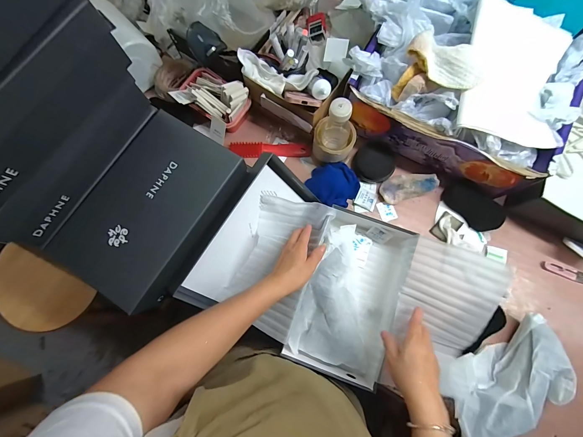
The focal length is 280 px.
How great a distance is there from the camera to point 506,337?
56.9 centimetres

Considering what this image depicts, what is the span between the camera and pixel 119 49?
0.384 metres

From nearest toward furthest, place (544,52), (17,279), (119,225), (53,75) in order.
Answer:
1. (53,75)
2. (119,225)
3. (544,52)
4. (17,279)

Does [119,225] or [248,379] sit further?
[119,225]

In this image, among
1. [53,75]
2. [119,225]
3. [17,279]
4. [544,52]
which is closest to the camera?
[53,75]

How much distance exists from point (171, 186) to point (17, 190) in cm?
18.9

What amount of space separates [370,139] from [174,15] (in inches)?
20.54

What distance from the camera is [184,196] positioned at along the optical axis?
0.464m

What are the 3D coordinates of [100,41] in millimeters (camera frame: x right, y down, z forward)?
(-240, -222, 355)

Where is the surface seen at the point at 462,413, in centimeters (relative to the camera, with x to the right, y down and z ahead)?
(29.3, 33.4, 48.6)

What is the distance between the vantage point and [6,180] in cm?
35.0

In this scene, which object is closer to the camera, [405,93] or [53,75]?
[53,75]

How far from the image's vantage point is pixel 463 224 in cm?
61.9

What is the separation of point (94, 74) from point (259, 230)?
354 millimetres

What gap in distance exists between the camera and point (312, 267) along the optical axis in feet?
1.594

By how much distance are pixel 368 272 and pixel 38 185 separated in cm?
58.1

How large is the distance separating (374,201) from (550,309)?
0.419m

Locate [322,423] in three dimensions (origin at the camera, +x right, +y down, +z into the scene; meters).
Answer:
(0.033, 0.218, 0.301)

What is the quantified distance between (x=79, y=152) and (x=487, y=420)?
0.780 metres

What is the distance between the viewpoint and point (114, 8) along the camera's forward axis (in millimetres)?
669

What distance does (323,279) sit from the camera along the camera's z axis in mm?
524

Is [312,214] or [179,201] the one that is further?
[312,214]

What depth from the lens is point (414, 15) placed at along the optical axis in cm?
52.4
